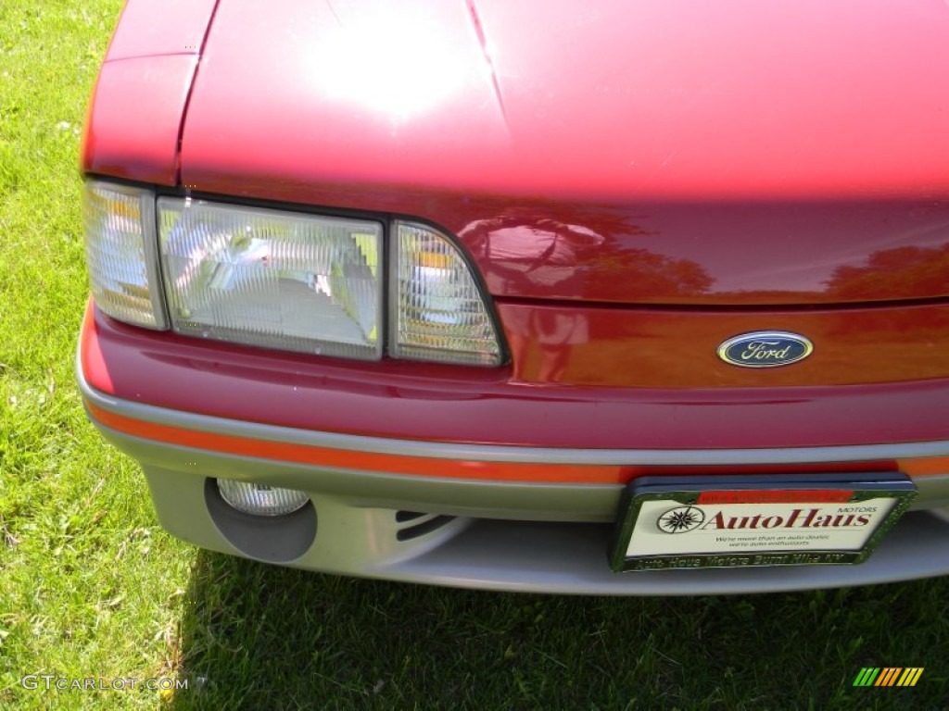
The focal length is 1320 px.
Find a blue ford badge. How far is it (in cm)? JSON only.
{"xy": [765, 349], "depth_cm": 134.2}
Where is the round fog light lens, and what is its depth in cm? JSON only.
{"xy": [261, 498], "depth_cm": 157.6}
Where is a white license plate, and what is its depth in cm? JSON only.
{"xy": [754, 520], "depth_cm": 144.2}
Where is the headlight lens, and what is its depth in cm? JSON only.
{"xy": [282, 277], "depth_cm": 135.3}
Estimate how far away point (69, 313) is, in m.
2.335
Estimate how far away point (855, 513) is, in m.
1.438
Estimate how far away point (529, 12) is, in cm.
140.5
